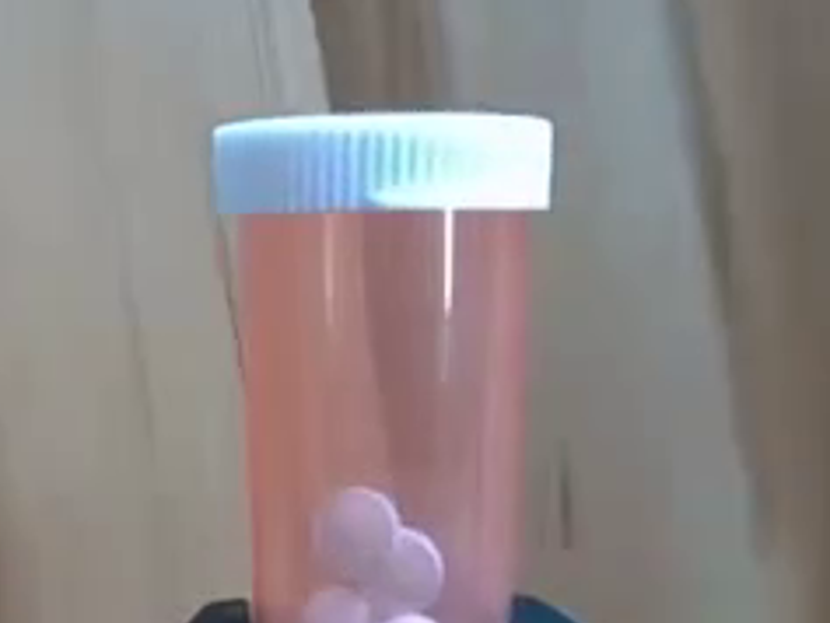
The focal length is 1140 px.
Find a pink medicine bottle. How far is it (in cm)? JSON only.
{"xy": [379, 204], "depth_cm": 8.5}
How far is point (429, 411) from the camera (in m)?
0.089
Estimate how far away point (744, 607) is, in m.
0.145
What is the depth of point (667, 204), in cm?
14.4
